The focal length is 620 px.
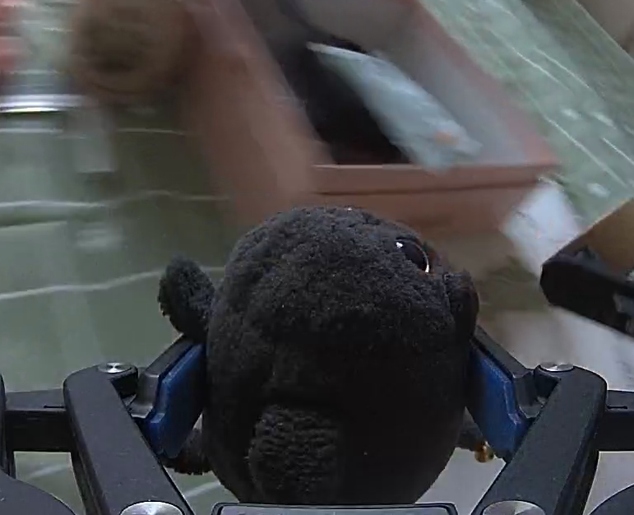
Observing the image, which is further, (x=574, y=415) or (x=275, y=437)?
(x=275, y=437)

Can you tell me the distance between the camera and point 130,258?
0.262 m

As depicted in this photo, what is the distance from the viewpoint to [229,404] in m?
0.115

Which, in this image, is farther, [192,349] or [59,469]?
[59,469]

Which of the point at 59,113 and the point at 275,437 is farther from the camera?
the point at 59,113

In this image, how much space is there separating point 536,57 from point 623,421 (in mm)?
654

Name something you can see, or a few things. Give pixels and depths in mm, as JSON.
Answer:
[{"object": "open pink box", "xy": [413, 173], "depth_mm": 283}, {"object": "black plush toy", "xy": [330, 354], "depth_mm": 109}]

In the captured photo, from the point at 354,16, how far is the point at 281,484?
400mm

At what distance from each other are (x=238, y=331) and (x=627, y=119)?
2.314 feet

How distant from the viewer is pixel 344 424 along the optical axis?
0.360 ft

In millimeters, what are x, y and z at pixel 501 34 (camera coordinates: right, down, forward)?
(218, -261, 671)

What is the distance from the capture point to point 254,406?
113 mm

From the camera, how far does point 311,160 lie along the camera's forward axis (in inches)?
10.18

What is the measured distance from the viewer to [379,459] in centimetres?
11.2

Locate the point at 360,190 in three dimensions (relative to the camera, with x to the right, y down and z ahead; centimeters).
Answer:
(1.9, -3.0, 27.4)

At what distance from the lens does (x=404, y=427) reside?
112 millimetres

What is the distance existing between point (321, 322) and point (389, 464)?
0.031 meters

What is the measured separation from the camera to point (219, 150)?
31.7cm
